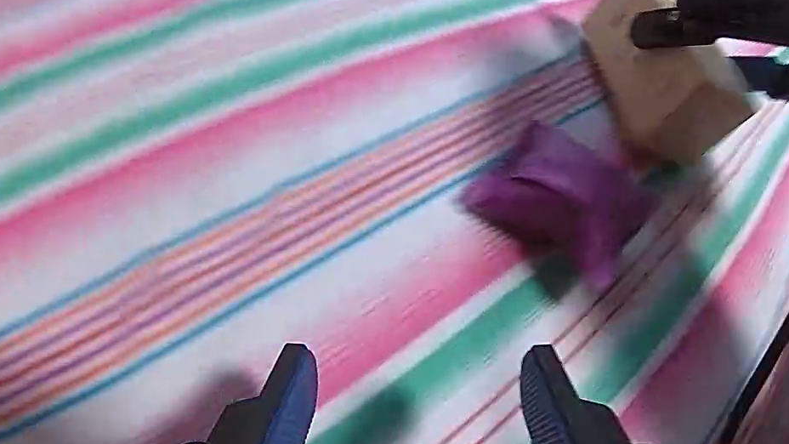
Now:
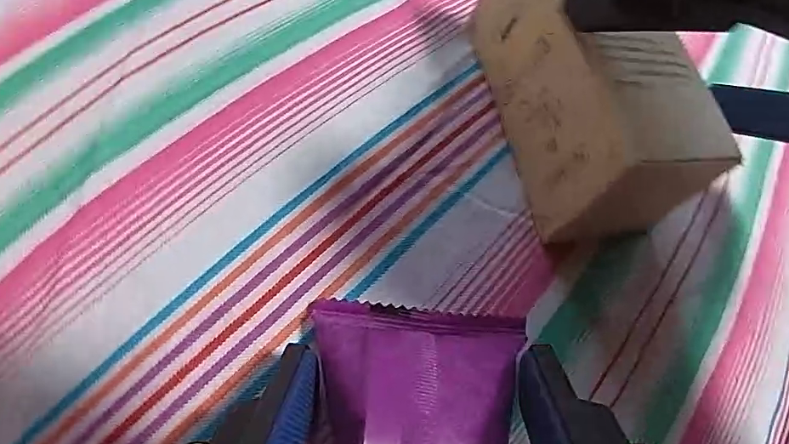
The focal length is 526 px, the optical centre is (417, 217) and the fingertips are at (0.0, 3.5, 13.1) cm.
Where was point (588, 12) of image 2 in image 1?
[641, 37]
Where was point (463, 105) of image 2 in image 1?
[577, 70]
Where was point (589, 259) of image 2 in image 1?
[657, 163]
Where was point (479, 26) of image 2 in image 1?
[592, 22]
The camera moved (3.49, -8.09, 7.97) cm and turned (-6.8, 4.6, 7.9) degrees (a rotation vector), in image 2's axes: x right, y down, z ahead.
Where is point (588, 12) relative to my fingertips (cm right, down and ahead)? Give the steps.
Match in image 1: (641, 37)
Lens distortion: too large to triangulate
Depth by eye: about 13.0 cm
Right of the camera: about 4.7 cm
Down from the camera: about -5.6 cm
From the fingertips = (right, down, depth) - fingertips = (4.7, -5.6, 13.0) - (0.0, 3.5, 13.1) = (4.7, -9.1, -0.1) cm
Between the fingers? no
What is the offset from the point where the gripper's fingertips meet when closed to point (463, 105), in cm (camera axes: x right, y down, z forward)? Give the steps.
Match in image 1: (577, 70)
Lens distortion: too large to triangulate
Depth by eye: about 18.1 cm
Right of the camera = (x - centre x) * depth / focal length = (463 - 417) * 18.1 / 526 = 1.6 cm
Down from the camera = (y - centre y) * depth / focal length = (105 - 217) * 18.1 / 526 = -3.9 cm
From the fingertips = (right, down, depth) - fingertips = (1.6, -3.9, 18.1) - (0.0, 3.5, 13.1) = (1.6, -7.4, 5.0) cm
Between the fingers? no
